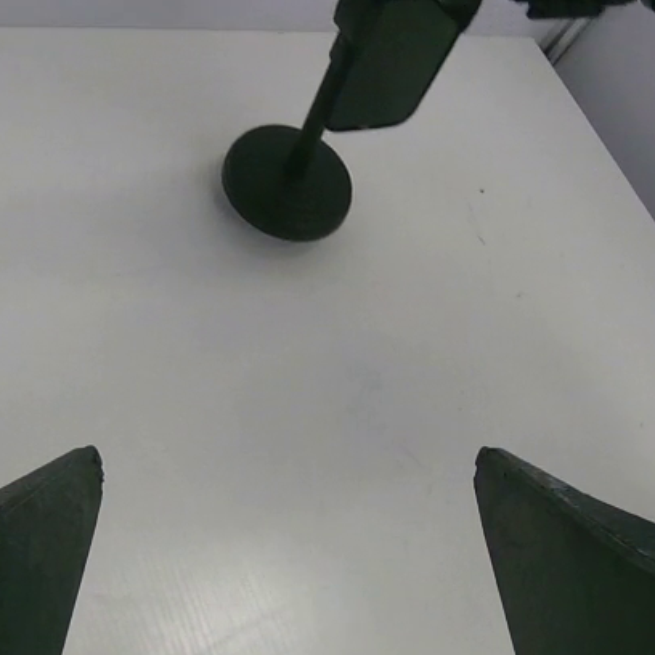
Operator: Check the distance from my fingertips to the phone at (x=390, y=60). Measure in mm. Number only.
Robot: 290
